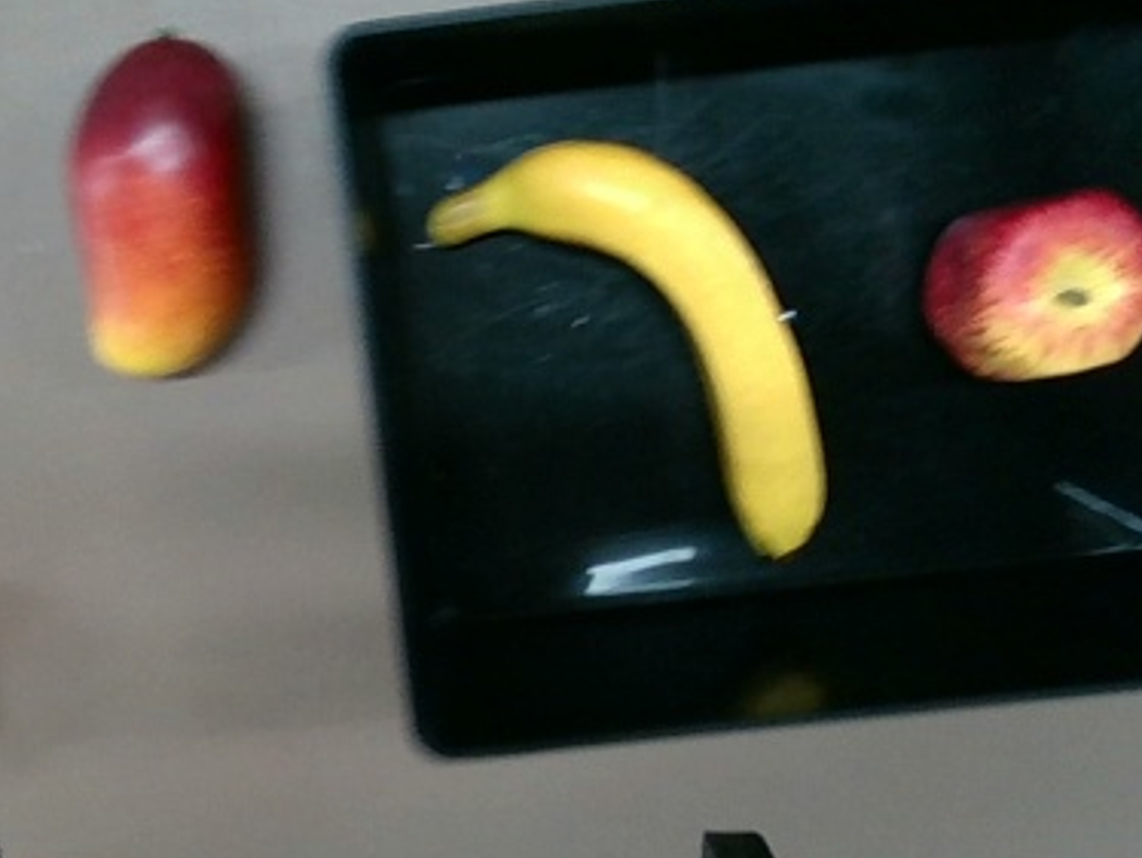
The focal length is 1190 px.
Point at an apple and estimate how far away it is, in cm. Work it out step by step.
Pixel: (1045, 288)
Edges: (1027, 203), (1061, 374)
Size in pixels = √((1061 − 1027)² + (374 − 203)²) = 174 px
Real size ≈ 6.1 cm
Depth = focal length × real size / size in pixels = 1190 × 6.1 / 174 = 41.7 cm
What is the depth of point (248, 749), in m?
0.510
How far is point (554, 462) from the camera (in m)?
0.481
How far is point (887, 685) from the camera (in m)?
0.410
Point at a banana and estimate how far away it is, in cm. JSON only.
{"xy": [618, 203], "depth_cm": 42.4}
